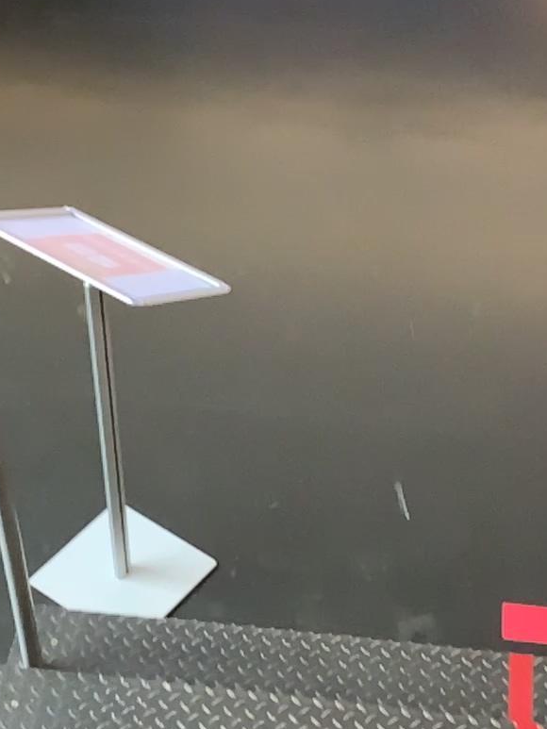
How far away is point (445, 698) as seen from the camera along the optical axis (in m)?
3.12

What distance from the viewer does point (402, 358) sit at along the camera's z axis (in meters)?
4.20

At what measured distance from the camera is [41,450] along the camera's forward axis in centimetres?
399

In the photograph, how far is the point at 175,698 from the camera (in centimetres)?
302

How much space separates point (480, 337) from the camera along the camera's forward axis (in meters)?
4.25

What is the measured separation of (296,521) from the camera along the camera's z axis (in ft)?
12.4

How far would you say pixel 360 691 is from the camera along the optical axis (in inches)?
123

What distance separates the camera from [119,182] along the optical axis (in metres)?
4.69

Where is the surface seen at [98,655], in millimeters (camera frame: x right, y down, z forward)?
(-379, 632, 3235)

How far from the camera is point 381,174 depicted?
479 centimetres
